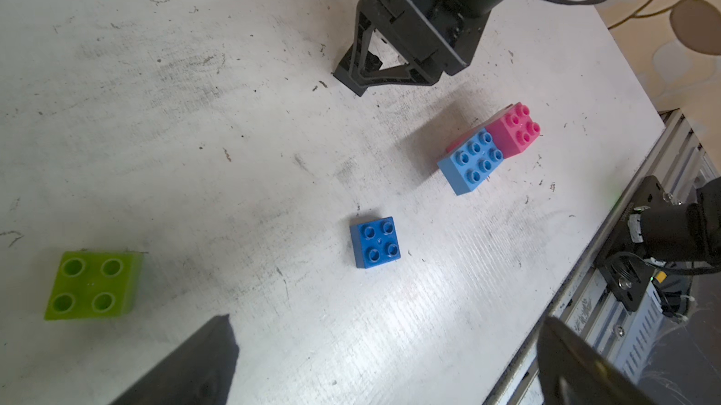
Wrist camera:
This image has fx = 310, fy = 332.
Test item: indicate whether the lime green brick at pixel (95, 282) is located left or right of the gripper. left
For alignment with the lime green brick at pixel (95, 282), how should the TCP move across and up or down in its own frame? left: 15 centimetres, then down: 4 centimetres
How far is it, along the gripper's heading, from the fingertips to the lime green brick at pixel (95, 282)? about 5 centimetres
